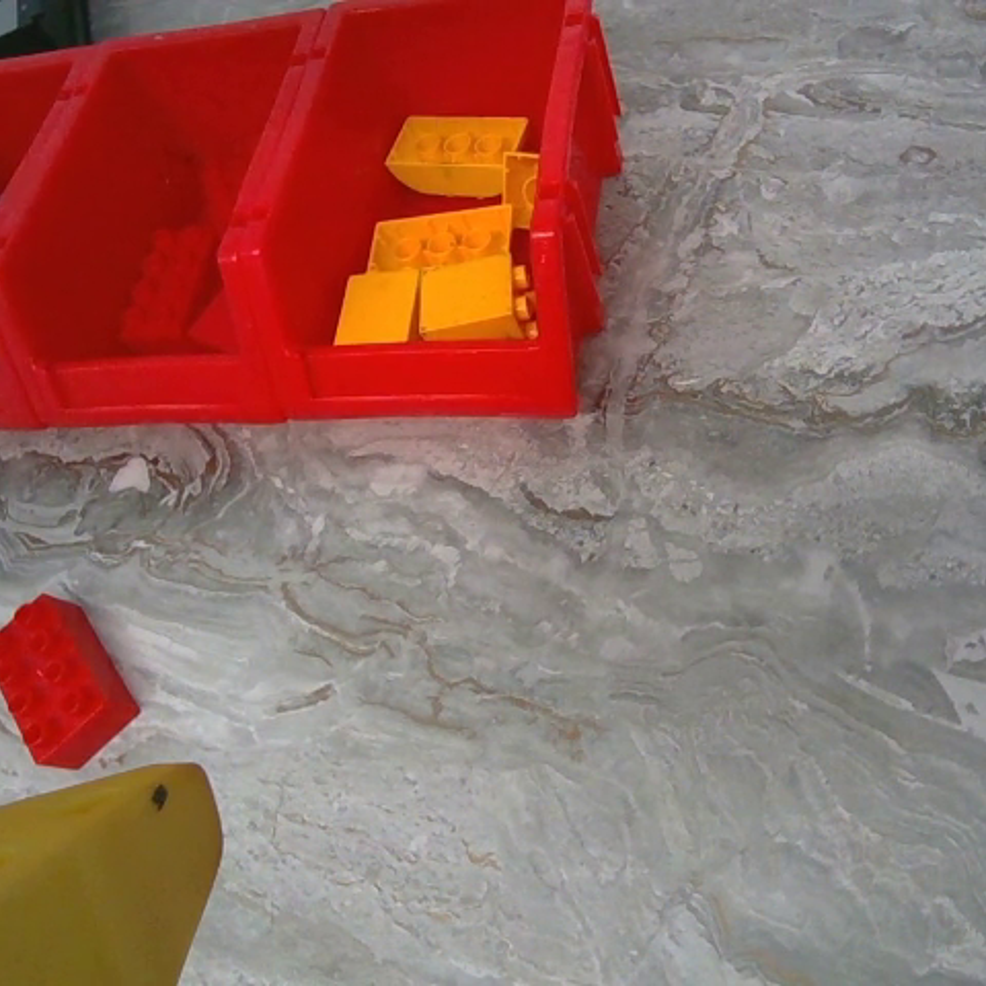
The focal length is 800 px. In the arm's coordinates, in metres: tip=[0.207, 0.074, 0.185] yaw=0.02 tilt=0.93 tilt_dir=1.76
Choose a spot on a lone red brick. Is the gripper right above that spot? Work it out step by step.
Lone red brick: pixel (58, 678)
Where the gripper would land: (736, 860)
Gap right in the image ≈ -0.248 m
Gap up in the image ≈ 0.067 m
Image right, in the arm's axes = (cos(yaw), sin(yaw)) = (cos(0.02), sin(0.02)) = (1.000, 0.020)
Image up, in the arm's axes = (-sin(yaw), cos(yaw)) = (-0.020, 1.000)
Move = gap right · image right + gap up · image up = -0.248 · (1.000, 0.020) + 0.067 · (-0.020, 1.000) = (-0.249, 0.062) m
New position = tip + move = (0.207, 0.074) + (-0.249, 0.062) = (-0.042, 0.136) m
Distance to move = √((-0.249)² + 0.062²) = 0.257 m
Lined up (within 0.02 m)? 0.257 ≥ 0.02, so no
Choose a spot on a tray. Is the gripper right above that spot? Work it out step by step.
Tray: pixel (415, 383)
Where the gripper would land: (736, 860)
Gap right in the image ≈ -0.100 m
Gap up in the image ≈ 0.163 m
Image right, in the arm's axes = (cos(yaw), sin(yaw)) = (cos(0.02), sin(0.02)) = (1.000, 0.020)
Image up, in the arm's axes = (-sin(yaw), cos(yaw)) = (-0.020, 1.000)
Move = gap right · image right + gap up · image up = -0.100 · (1.000, 0.020) + 0.163 · (-0.020, 1.000) = (-0.103, 0.161) m
New position = tip + move = (0.207, 0.074) + (-0.103, 0.161) = (0.104, 0.235) m
Distance to move = √((-0.103)² + 0.161²) = 0.191 m
Lined up (within 0.02 m)? 0.191 ≥ 0.02, so no
